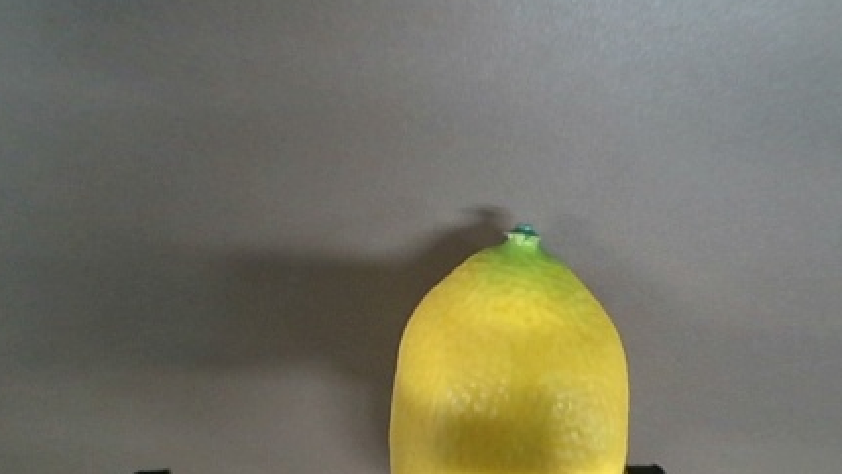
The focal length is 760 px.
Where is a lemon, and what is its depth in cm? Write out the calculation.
Location: (510, 380)
Endpoints: (392, 402), (626, 402)
Size in pixels = 626 - 392 = 234 px
Physical size ~ 5.7 cm
Distance from the camera = focal length * physical size / size in pixels = 760 * 5.7 / 234 = 18.5 cm
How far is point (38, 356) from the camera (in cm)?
22.6
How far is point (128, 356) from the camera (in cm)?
22.7
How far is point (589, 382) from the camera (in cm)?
17.9
